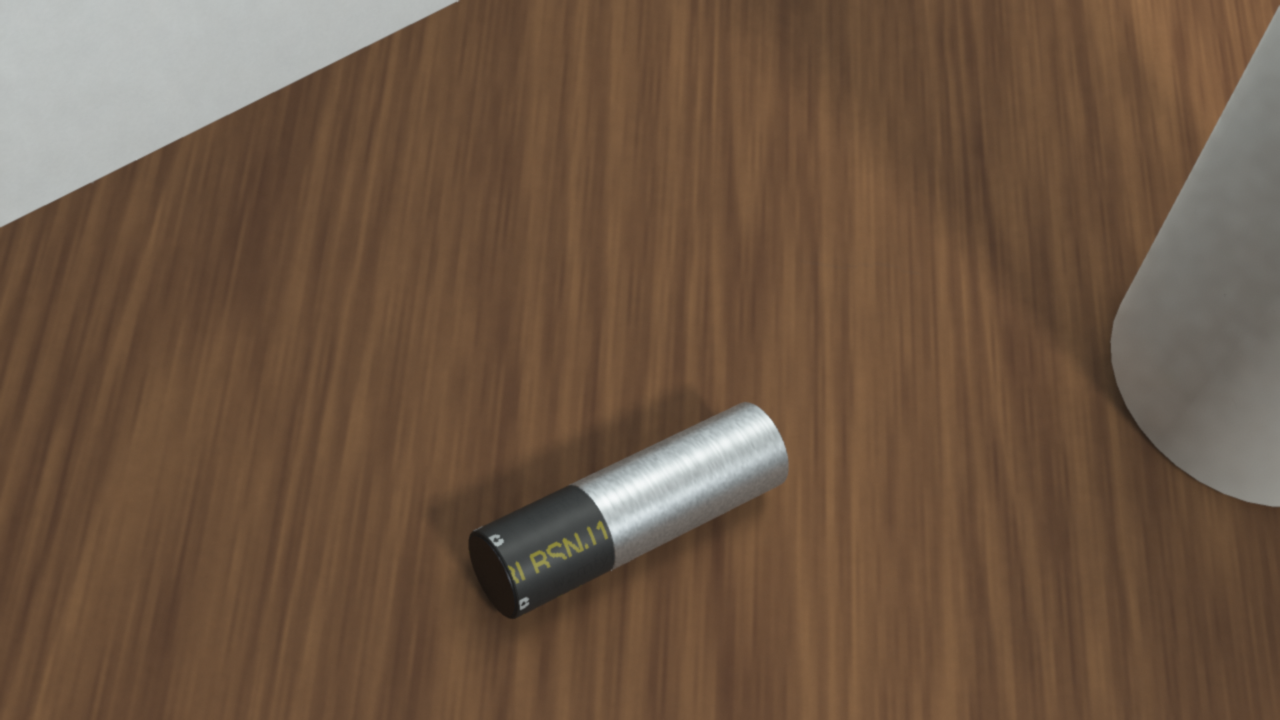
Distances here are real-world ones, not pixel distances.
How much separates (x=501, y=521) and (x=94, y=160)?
3.60 inches

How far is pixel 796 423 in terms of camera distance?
31.9 cm

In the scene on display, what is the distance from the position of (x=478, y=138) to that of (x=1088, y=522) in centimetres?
12.2

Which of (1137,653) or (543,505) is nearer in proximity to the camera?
(543,505)

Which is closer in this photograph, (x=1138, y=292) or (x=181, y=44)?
(x=181, y=44)

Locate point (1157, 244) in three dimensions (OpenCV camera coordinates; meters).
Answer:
(0.086, -0.019, 0.322)

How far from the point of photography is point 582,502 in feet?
0.943

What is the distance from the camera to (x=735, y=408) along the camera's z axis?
0.998 feet

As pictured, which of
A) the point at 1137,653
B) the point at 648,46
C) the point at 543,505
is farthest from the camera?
the point at 648,46

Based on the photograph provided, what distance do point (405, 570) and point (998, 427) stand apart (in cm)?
10.4

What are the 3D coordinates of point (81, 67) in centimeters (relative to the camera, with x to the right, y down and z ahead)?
(-8.4, -4.4, 29.2)

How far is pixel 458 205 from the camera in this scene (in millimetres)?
329

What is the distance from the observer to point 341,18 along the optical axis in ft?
1.086

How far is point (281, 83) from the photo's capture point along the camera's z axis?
333mm

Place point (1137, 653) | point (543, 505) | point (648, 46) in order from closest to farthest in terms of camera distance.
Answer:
1. point (543, 505)
2. point (1137, 653)
3. point (648, 46)

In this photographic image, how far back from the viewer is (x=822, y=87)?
36.0cm

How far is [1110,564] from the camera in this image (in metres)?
0.317

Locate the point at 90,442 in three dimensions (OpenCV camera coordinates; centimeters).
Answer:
(-8.2, 1.2, 29.2)

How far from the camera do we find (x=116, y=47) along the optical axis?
29.4cm

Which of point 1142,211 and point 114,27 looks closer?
point 114,27

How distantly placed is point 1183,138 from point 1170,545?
0.090m

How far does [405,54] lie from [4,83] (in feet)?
0.265
